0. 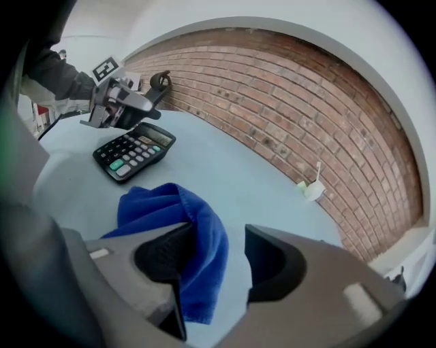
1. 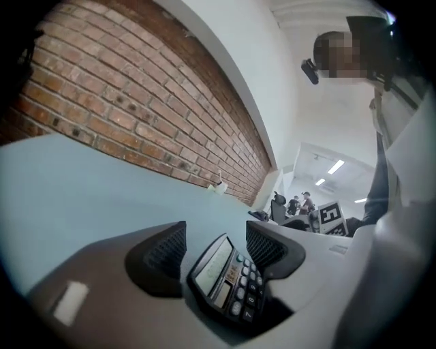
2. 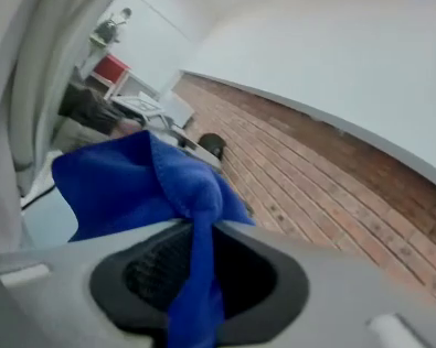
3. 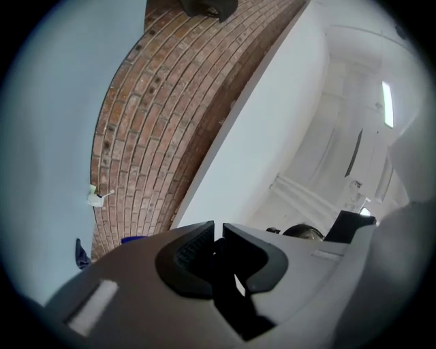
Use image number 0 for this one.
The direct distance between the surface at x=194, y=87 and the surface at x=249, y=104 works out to 45.0 centimetres.
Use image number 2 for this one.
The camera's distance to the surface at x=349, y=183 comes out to 58.5 centimetres.
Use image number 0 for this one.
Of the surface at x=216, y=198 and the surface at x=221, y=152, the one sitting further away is the surface at x=221, y=152.
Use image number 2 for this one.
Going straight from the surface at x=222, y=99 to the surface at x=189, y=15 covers 293.2 centimetres.
